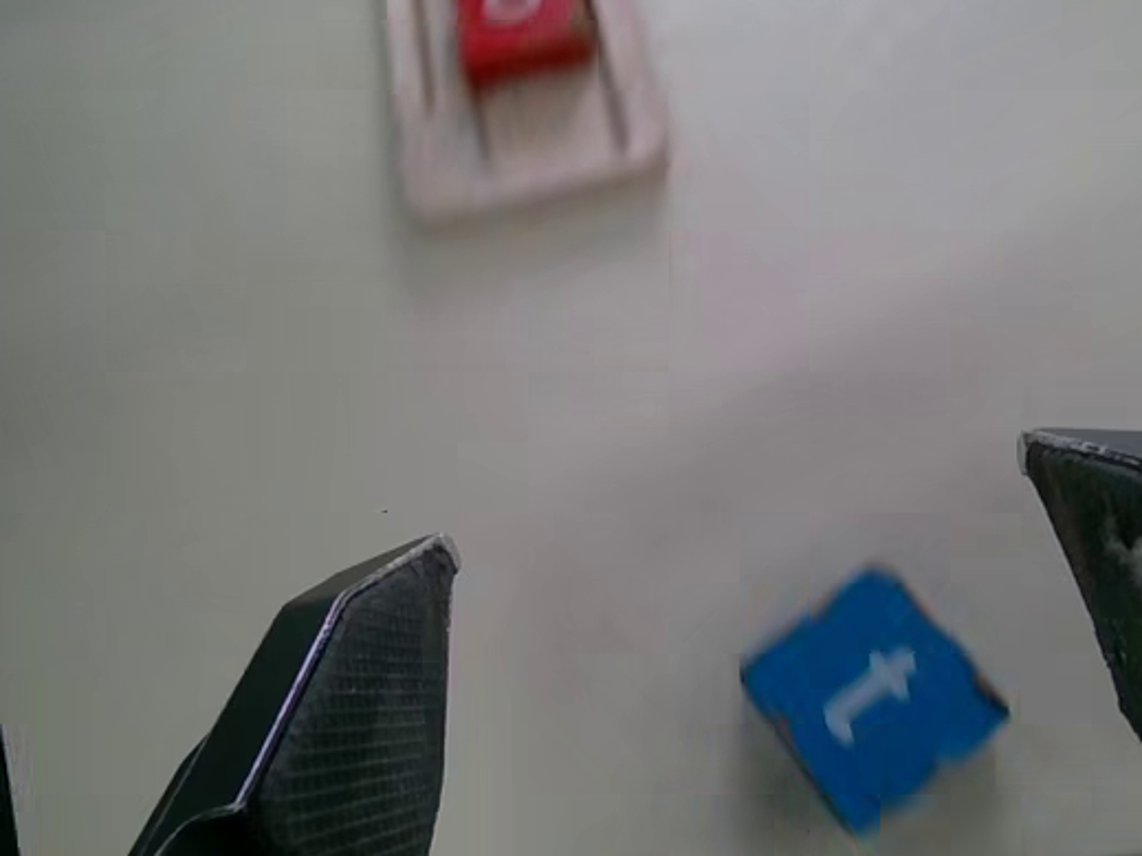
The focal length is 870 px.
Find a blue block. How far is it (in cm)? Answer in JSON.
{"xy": [872, 696], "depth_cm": 13.6}
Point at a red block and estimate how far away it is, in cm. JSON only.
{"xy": [524, 14], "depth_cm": 20.3}
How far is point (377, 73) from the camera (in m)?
0.213
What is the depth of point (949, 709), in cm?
13.3
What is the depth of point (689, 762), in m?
0.152
